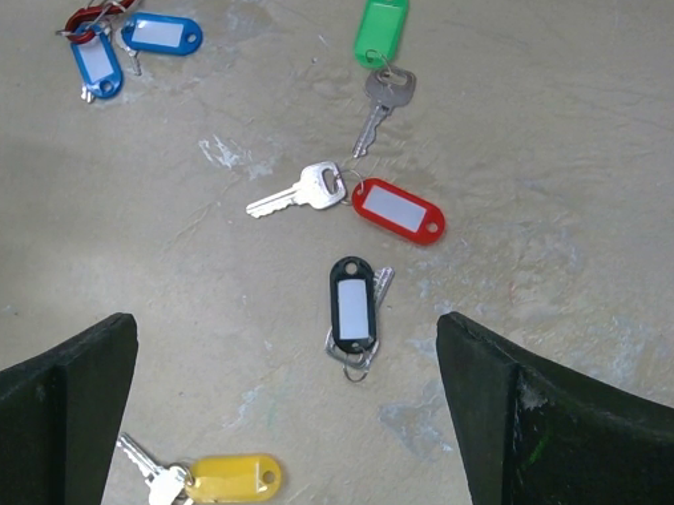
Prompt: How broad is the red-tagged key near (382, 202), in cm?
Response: 2.1cm

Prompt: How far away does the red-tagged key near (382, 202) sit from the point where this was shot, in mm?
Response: 263mm

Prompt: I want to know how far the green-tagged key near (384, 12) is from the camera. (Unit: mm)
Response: 279mm

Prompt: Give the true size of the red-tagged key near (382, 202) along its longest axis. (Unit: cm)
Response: 4.9cm

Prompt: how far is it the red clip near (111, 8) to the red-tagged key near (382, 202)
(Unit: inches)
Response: 7.7in

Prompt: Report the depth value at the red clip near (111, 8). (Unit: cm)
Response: 30.3cm

